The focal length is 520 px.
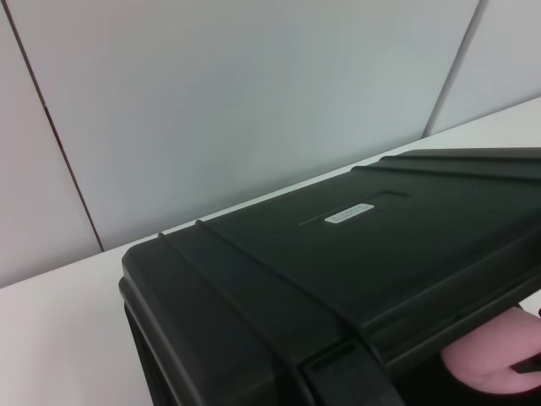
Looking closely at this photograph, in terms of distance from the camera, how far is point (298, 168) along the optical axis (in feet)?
1.815

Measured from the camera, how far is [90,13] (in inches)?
13.06

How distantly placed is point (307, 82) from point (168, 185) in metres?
0.158

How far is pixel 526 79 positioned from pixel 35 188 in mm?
567

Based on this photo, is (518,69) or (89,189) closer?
(89,189)

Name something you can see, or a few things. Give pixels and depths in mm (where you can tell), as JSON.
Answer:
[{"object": "small white label", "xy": [350, 213]}, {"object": "grey panelled wall", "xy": [253, 101], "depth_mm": 452}, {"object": "peach", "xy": [486, 363]}]

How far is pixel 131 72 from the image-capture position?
0.376 m

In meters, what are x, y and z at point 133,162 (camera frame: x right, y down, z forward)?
(-0.116, -0.039, 0.439)

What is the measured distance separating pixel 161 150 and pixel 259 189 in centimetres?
13.5

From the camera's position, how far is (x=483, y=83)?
60.1 cm

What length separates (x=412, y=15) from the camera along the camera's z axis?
0.472 meters

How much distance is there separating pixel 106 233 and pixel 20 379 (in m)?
0.142

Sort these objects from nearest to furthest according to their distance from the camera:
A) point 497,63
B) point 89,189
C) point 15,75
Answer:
point 15,75 < point 89,189 < point 497,63

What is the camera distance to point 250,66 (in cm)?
42.4

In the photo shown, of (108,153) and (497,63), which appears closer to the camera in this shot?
(108,153)

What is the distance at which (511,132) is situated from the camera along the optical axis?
61.9 cm

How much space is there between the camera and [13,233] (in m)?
0.438

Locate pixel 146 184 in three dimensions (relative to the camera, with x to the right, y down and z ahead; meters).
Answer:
(-0.111, -0.022, 0.466)
